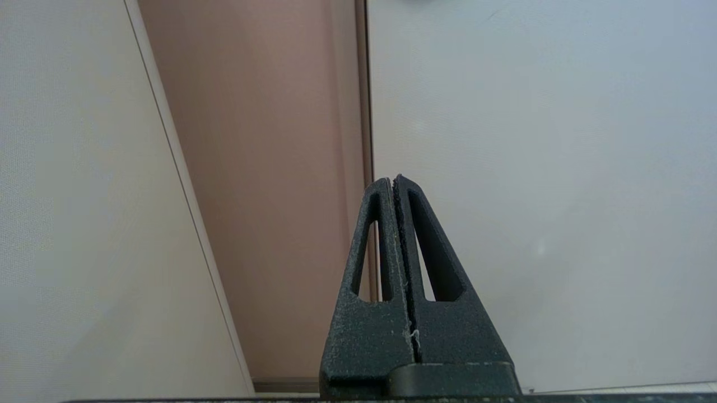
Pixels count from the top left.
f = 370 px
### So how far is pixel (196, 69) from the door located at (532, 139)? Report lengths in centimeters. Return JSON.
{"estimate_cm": 50.3}

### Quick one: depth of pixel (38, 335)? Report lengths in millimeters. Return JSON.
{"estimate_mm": 305}

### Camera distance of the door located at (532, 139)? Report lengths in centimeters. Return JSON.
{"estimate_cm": 52.9}

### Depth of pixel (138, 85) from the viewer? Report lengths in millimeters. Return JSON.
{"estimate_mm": 441}

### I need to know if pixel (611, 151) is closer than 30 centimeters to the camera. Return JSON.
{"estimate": false}

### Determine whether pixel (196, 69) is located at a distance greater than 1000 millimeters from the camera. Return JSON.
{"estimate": false}

